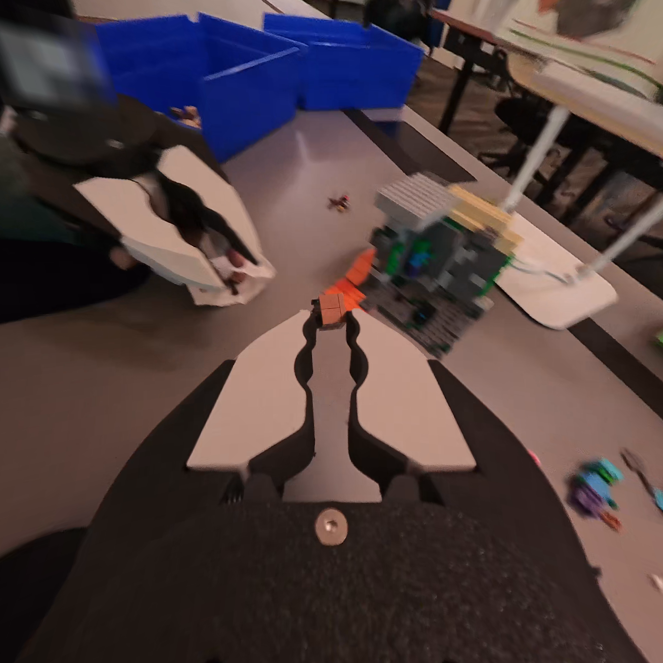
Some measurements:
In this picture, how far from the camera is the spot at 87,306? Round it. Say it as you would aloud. Ten inches
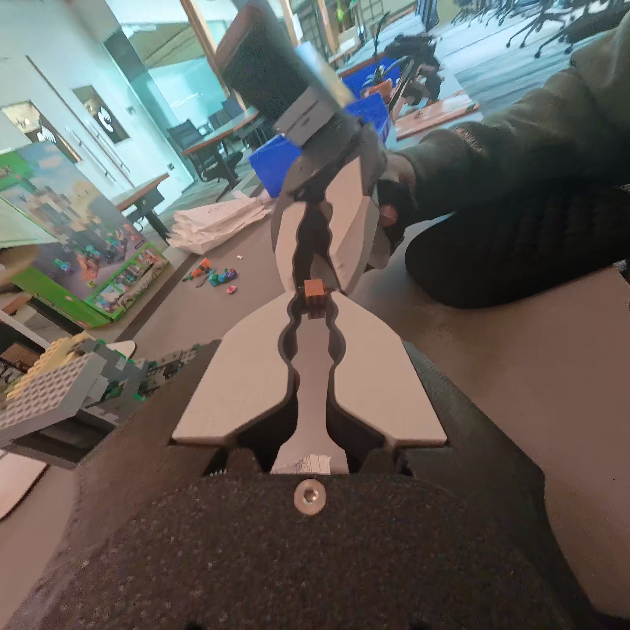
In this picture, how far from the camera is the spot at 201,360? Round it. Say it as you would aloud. Three inches
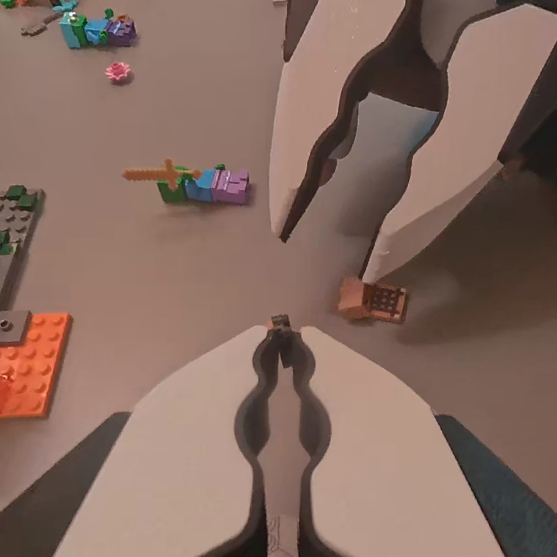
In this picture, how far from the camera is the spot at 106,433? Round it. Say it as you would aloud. Three inches
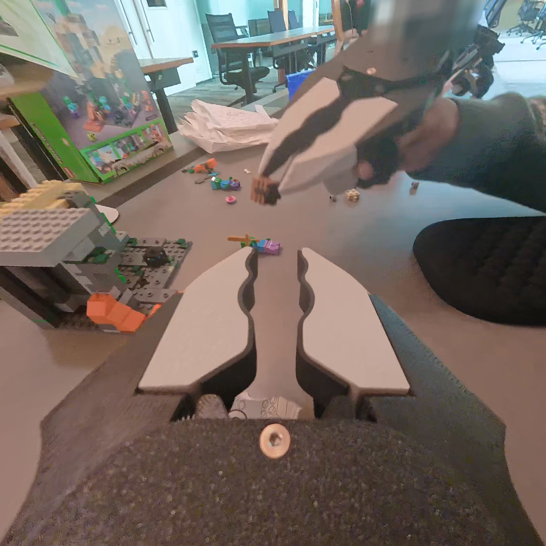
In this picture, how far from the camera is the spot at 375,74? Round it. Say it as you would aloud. Seven inches
